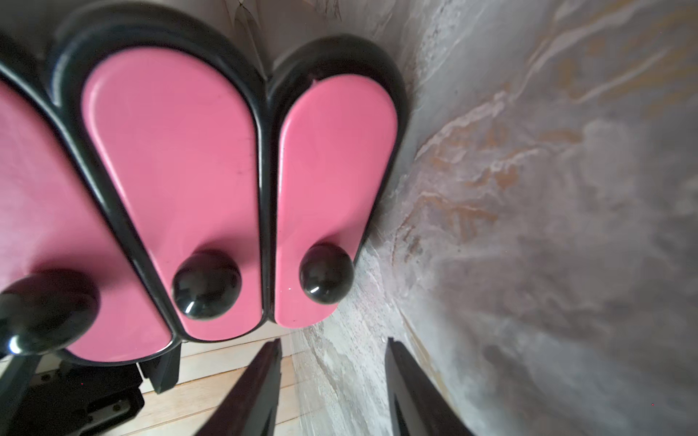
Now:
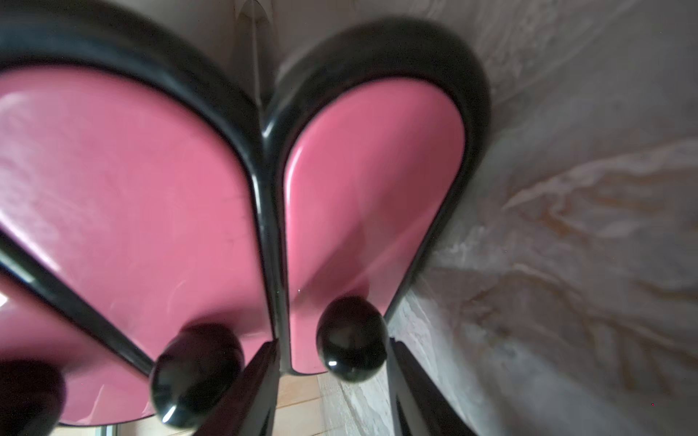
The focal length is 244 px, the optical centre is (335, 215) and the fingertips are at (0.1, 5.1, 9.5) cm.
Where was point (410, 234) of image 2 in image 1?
[365, 192]
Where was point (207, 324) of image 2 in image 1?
[215, 250]
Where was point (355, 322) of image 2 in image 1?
[330, 259]
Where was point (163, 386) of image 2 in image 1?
[183, 290]
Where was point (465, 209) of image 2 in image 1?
[397, 165]
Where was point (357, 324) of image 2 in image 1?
[331, 261]
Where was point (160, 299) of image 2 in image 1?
[183, 223]
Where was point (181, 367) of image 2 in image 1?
[196, 275]
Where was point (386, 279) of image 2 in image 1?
[352, 230]
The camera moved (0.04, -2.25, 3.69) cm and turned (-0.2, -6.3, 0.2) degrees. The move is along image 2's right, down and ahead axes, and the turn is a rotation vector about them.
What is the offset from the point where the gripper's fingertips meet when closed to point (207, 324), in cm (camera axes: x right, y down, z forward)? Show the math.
Match in image 1: (215, 250)
Lens distortion: small
Corrected for the turn = (215, 250) rotated by (0.2, 6.3, -0.2) degrees = (247, 248)
Disparity in y = 248 - 324 = -76 px
Pixels from centre = 248 - 215 = 33 px
Depth = (focal length · move down - pixels from centre · move ahead) / disparity = (244 · (-2.25) - 33 · 3.69) / (-76) = (-549 - 121.77) / (-76) = -670.77 / (-76) = 8.8 cm
Right of the camera ≈ -4.6 cm
Down from the camera ≈ 3.7 cm
Offset = (right, down, depth) - fingertips = (-4.6, 3.7, 8.8) - (0.1, 5.1, 9.5) = (-4.7, -1.4, -0.7) cm
Between the fingers? maybe
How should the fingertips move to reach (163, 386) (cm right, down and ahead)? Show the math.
Match in image 1: (183, 290)
Lens distortion: small
Corrected for the turn = (183, 290) rotated by (0.2, 6.3, -0.2) degrees = (218, 285)
Disparity in y = 285 - 386 = -101 px
Pixels from centre = 285 - 215 = 70 px
Depth = (focal length · move down - pixels from centre · move ahead) / disparity = (244 · (-2.25) - 70 · 3.69) / (-101) = (-549 - 258.3) / (-101) = -807.3 / (-101) = 8.0 cm
Right of the camera ≈ -5.6 cm
Down from the camera ≈ 5.3 cm
Offset = (right, down, depth) - fingertips = (-5.6, 5.3, 8.0) - (0.1, 5.1, 9.5) = (-5.7, 0.2, -1.5) cm
Between the fingers? no
